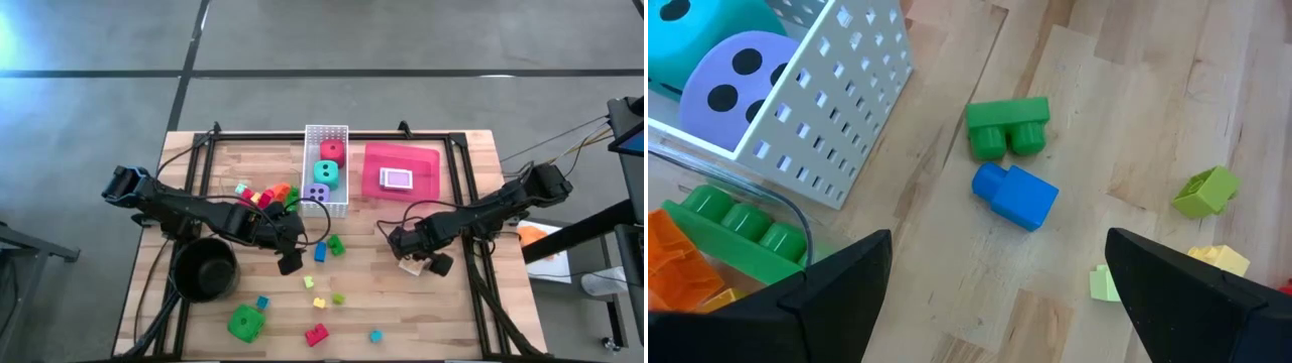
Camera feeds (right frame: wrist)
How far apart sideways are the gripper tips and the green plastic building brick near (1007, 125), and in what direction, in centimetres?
1.6 centimetres right.
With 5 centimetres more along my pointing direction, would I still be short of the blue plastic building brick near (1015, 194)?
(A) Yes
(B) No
A
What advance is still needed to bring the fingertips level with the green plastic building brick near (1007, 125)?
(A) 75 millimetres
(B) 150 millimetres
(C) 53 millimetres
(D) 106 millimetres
B
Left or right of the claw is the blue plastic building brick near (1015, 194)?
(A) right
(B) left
A
